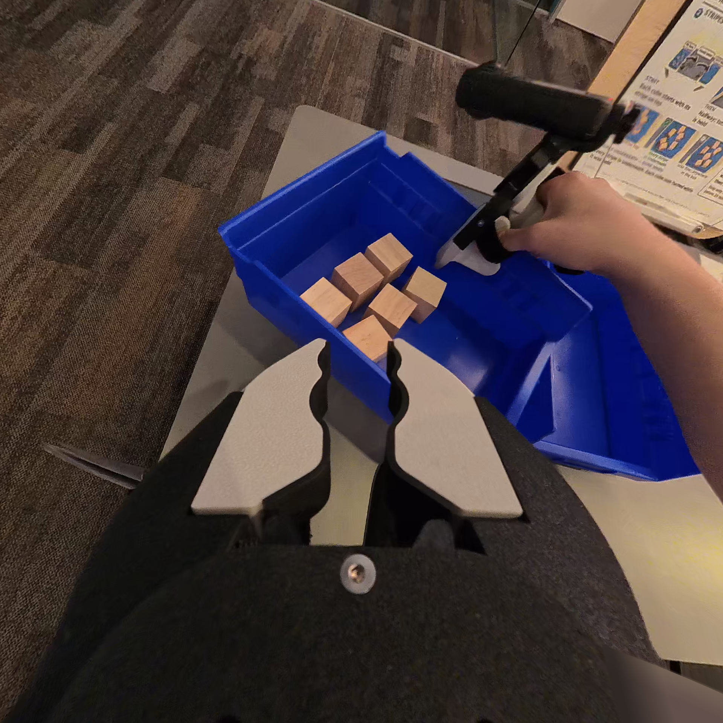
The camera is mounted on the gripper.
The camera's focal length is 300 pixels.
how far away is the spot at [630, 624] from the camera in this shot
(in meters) 0.048 m, roughly.
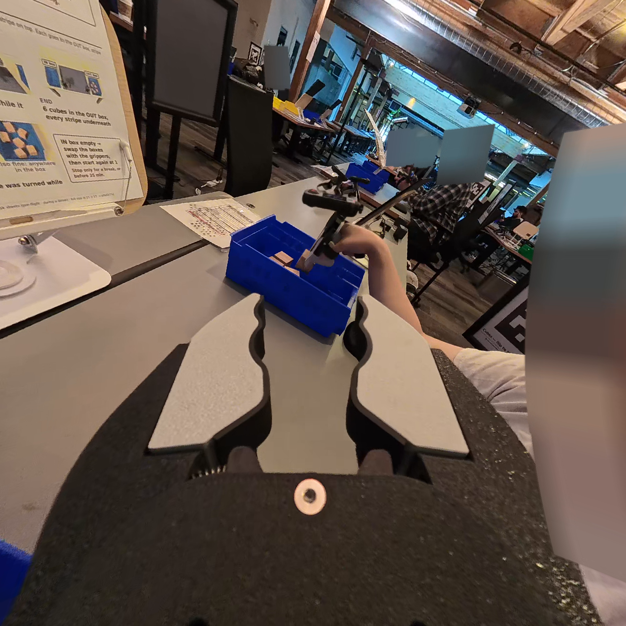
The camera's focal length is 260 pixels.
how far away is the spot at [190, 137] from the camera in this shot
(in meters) 3.389 m, roughly.
